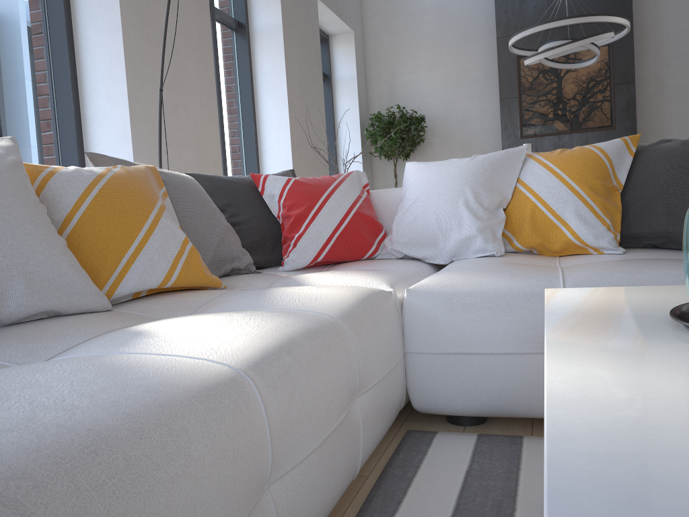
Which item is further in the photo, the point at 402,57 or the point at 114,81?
the point at 402,57

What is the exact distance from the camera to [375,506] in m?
1.22

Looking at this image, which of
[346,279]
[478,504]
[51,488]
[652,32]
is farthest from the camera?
[652,32]

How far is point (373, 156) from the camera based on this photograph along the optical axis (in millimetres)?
8153

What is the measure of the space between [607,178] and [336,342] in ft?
4.49

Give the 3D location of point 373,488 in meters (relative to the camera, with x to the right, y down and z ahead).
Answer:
(0.06, 0.51, 1.32)

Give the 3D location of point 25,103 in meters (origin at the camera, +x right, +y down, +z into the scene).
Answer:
(-1.76, -0.86, 3.29)

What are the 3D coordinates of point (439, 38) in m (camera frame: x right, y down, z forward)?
(1.24, -2.86, 7.74)

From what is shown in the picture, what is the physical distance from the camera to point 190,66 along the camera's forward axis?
13.2 feet

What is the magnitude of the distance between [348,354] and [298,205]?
1200mm

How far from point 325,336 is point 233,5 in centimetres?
523

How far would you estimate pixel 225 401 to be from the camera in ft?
2.49

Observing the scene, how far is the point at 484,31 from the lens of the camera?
7559mm

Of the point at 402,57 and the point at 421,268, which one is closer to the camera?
the point at 421,268

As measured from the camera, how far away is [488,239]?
208 centimetres

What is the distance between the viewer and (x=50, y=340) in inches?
42.3

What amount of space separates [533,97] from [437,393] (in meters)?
6.30

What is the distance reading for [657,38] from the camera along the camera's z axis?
274 inches

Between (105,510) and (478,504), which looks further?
(478,504)

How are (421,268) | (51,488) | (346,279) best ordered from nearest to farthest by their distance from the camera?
1. (51,488)
2. (346,279)
3. (421,268)

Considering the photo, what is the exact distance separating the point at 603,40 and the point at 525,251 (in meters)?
4.09

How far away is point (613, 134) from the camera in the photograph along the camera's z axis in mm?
6900

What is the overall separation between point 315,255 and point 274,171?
3.56 meters
